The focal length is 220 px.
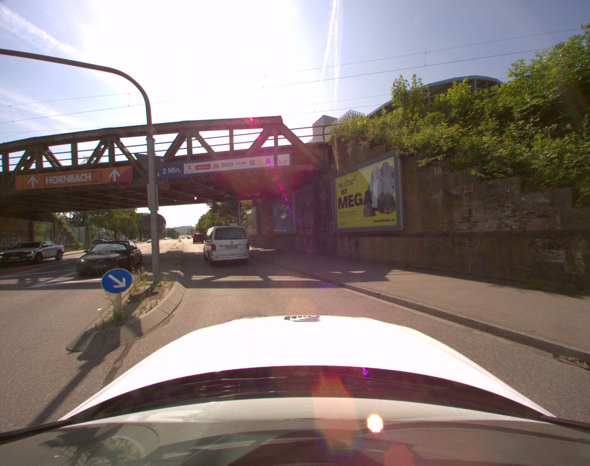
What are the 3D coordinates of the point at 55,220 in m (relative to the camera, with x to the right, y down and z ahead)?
(-31.99, -1.49, 28.98)

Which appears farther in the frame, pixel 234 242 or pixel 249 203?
pixel 249 203

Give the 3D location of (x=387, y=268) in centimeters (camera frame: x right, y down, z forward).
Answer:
(310, 126, 772)

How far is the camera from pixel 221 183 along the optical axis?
667 inches

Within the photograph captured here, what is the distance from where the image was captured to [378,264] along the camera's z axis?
869cm

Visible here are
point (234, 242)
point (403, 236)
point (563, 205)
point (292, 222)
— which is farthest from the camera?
point (292, 222)

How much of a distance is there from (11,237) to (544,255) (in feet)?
122

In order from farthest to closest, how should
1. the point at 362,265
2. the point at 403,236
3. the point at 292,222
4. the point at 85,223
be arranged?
1. the point at 85,223
2. the point at 292,222
3. the point at 362,265
4. the point at 403,236

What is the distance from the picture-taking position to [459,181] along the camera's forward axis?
6309 millimetres

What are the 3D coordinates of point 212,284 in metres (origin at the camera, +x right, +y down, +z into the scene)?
(-2.65, 1.60, 6.73)

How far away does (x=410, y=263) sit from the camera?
25.1 feet

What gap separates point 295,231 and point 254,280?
8.13 metres

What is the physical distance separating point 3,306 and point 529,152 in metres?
13.2

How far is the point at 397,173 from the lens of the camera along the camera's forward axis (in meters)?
7.68

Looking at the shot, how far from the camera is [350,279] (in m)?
6.28

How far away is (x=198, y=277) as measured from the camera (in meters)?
7.94

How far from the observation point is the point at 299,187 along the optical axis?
17.6 meters

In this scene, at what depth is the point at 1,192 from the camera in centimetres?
1619

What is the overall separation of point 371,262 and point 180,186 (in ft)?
50.9

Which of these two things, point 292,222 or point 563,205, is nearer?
point 563,205

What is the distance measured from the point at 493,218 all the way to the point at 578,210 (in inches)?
54.3

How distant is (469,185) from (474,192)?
0.78 ft
